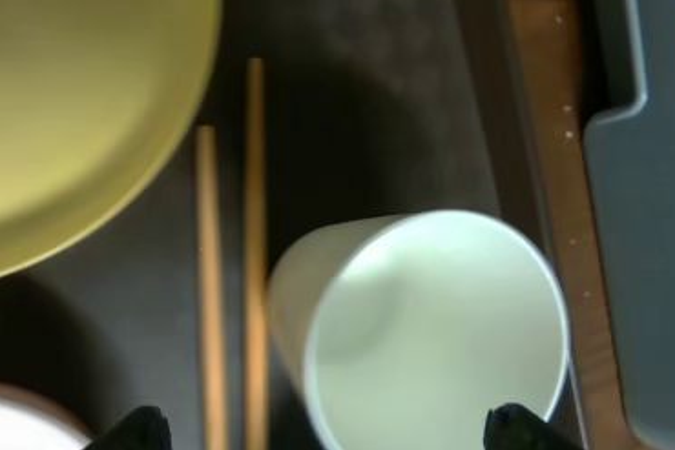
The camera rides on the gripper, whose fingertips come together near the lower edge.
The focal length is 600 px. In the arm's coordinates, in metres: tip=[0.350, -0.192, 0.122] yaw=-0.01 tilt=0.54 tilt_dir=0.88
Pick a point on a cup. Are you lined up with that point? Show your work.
Cup: at (418, 308)
Spot straight below the gripper: (198, 305)
Gap right in the image ~ 0.073 m
Gap up in the image ~ 0.000 m
Image right, in the arm's axes = (cos(yaw), sin(yaw)) = (cos(-0.01), sin(-0.01)) = (1.000, -0.010)
Image up, in the arm's axes = (-sin(yaw), cos(yaw)) = (0.010, 1.000)
Move = gap right * image right + gap up * image up = 0.073 * (1.000, -0.010) + 0.000 * (0.010, 1.000) = (0.073, -0.001) m
Goal = tip + move = (0.350, -0.192) + (0.073, -0.001) = (0.423, -0.193) m
Length of the move = sqrt(0.073**2 + (-0.001)**2) = 0.073 m
Lined up (within 0.02 m)? 0.073 >= 0.02, so no
